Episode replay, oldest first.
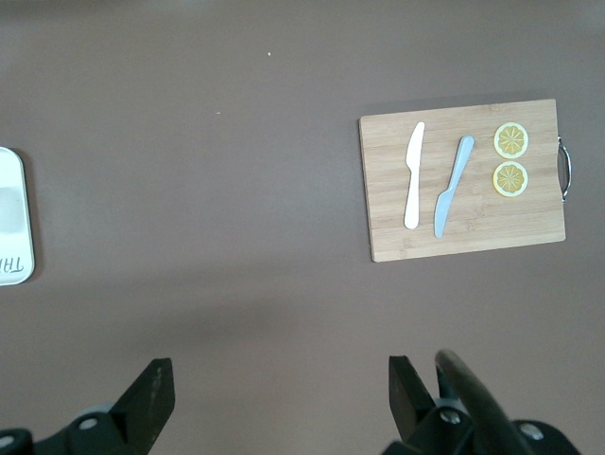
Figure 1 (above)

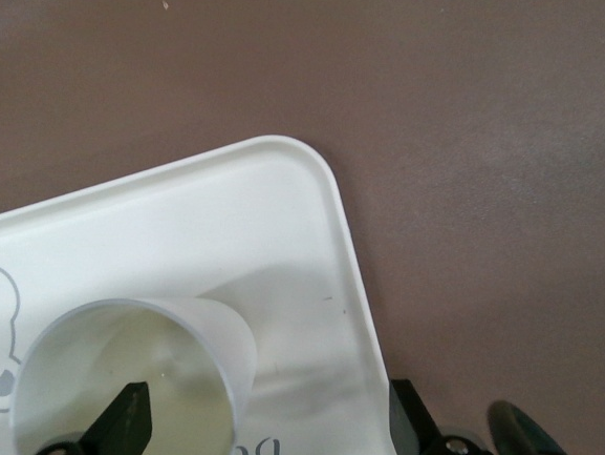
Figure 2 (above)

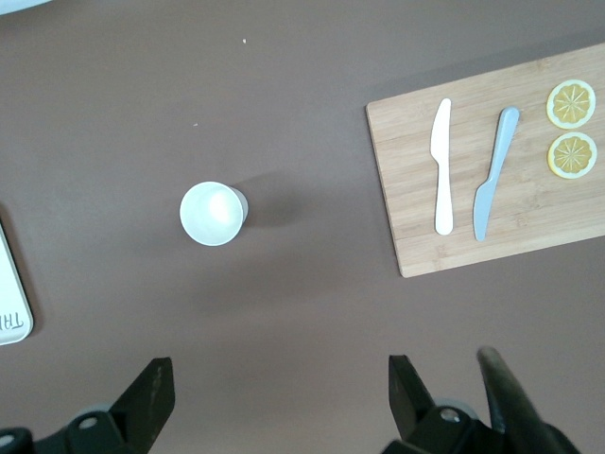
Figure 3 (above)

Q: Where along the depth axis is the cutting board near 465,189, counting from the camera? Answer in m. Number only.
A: 0.474
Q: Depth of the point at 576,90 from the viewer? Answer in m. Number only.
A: 0.448
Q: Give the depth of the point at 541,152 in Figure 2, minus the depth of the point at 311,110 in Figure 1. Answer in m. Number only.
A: -0.397
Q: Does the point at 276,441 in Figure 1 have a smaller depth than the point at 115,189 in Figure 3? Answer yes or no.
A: No
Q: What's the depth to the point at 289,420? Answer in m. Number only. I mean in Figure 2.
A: 0.202
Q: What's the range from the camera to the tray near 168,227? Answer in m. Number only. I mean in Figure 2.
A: 0.213
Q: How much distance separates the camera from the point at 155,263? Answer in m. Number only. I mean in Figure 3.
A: 0.528
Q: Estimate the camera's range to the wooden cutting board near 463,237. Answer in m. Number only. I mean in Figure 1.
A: 0.601
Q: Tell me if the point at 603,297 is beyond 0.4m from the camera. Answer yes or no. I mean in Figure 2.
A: No
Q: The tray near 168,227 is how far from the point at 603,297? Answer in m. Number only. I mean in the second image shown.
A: 0.218
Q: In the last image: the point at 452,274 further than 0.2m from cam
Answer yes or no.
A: Yes
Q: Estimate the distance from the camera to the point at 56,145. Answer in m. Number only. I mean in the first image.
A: 0.585
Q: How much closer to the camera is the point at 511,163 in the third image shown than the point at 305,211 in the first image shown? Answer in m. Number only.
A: 0.137
